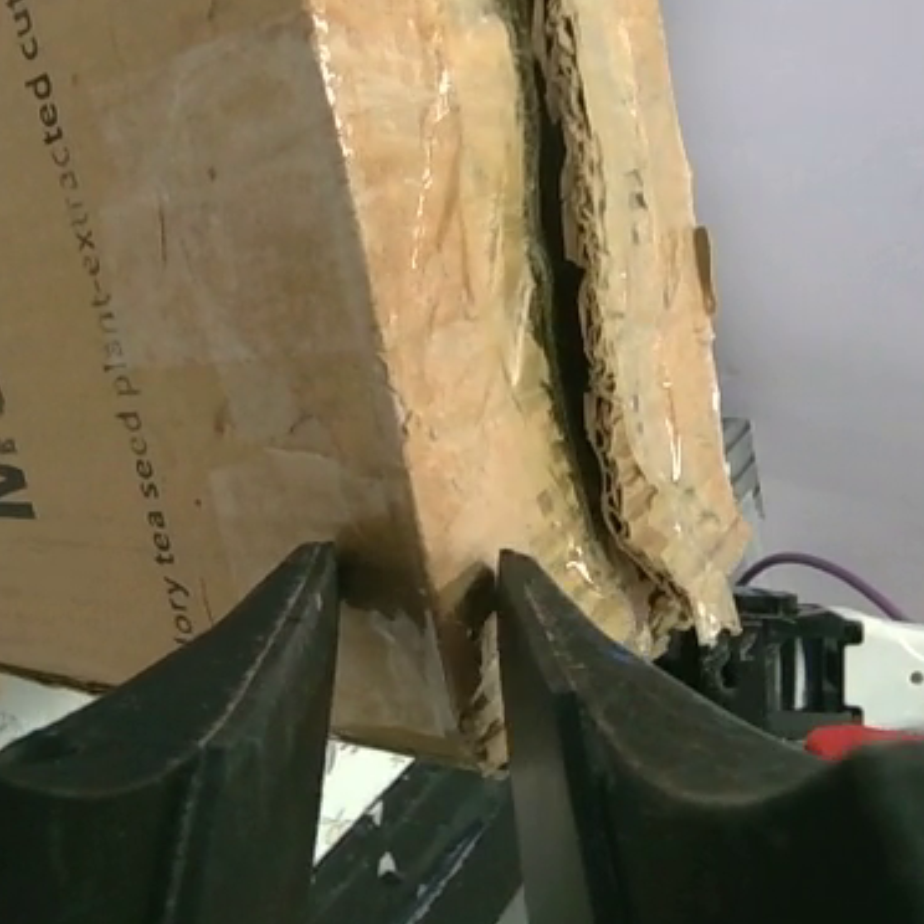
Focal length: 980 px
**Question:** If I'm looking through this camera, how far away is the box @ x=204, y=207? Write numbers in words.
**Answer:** Six inches.

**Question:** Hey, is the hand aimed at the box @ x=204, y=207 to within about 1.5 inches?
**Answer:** No.

